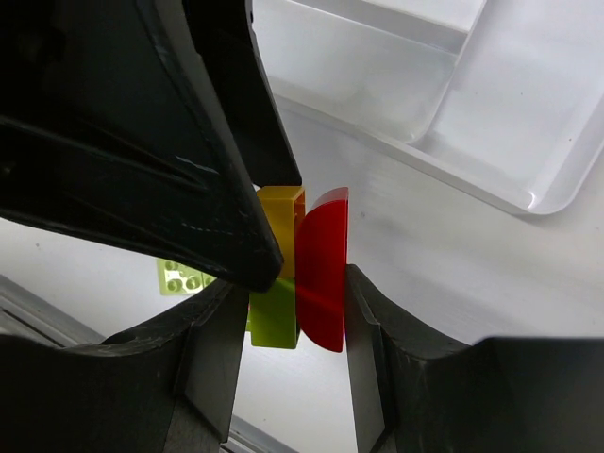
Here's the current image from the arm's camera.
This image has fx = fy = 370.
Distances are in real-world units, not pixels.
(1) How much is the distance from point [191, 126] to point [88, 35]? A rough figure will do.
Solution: I'd say 3cm.
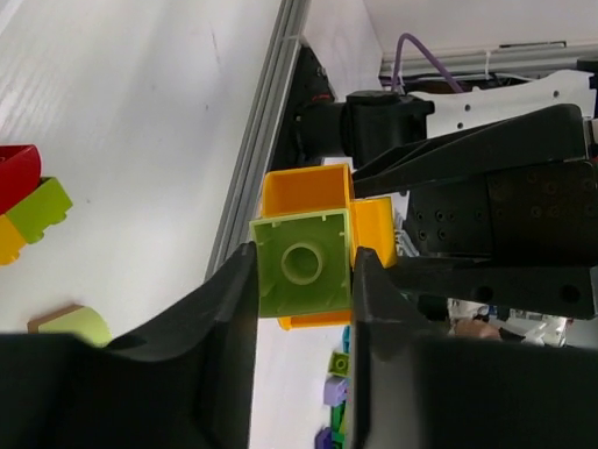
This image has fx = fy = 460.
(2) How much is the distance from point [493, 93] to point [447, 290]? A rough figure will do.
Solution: I'd say 34cm.
